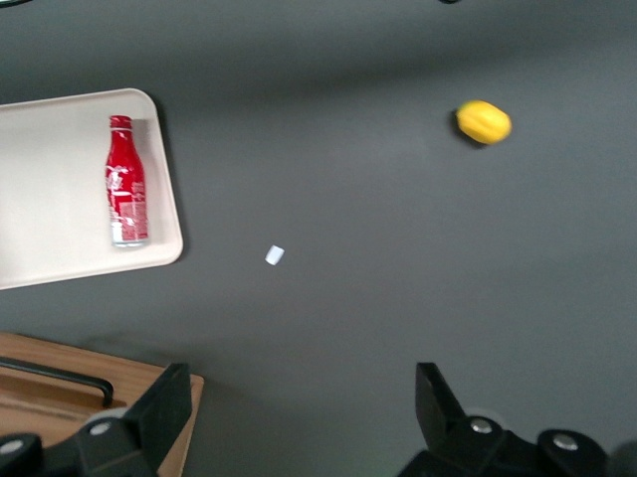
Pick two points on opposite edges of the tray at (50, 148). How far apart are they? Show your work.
Actual size ≈ 27.6 cm
Opposite edges: (65, 96), (93, 276)
Apparent size = sqrt((93 - 65)^2 + (276 - 96)^2) = 182 px
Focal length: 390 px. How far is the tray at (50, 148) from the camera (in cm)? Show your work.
Depth = focal length * actual size / apparent size = 390 * 27.6 / 182 = 59.1 cm
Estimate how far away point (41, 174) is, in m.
0.581
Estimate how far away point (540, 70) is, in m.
0.611
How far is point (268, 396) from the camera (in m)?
0.645
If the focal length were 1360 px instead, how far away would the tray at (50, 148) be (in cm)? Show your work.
Depth = focal length * actual size / apparent size = 1360 * 27.6 / 182 = 206.2 cm
